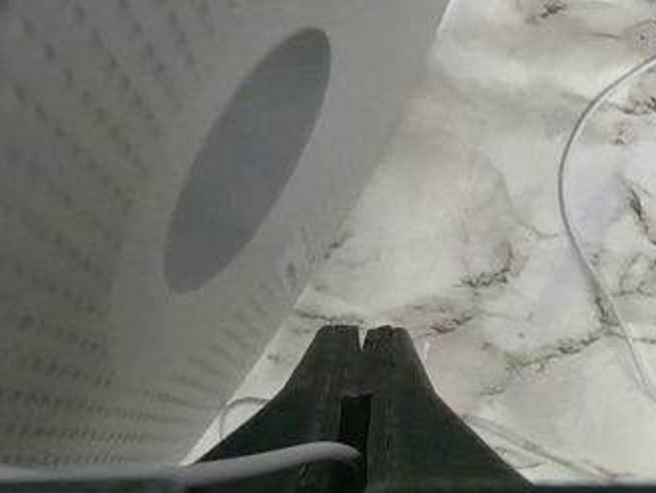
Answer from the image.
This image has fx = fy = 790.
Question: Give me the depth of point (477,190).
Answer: Approximately 24.3 cm.

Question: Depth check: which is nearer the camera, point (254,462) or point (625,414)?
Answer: point (254,462)

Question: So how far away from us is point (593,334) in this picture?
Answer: About 24.3 cm from the camera.

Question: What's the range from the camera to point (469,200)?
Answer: I'd say 24.4 cm.

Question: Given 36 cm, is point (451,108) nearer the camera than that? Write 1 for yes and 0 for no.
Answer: 1

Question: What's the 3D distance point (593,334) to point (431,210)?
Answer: About 6.5 cm apart.

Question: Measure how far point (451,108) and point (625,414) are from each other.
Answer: Somewhere around 11.3 cm.

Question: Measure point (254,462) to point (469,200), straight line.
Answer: About 17.2 cm.

